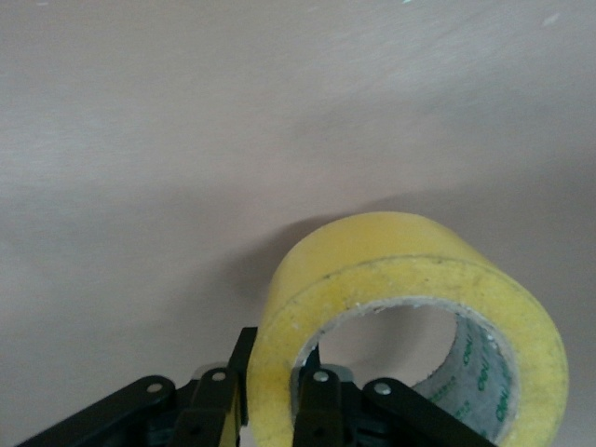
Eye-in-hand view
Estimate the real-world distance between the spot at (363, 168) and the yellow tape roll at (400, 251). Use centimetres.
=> around 8.3 cm
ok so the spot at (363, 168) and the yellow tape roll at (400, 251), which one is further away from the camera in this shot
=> the spot at (363, 168)
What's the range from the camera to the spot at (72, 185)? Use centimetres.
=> around 17.5 cm
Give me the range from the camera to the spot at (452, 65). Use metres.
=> around 0.177 m
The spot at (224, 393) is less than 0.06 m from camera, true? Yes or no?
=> no
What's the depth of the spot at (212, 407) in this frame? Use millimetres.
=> around 99 mm
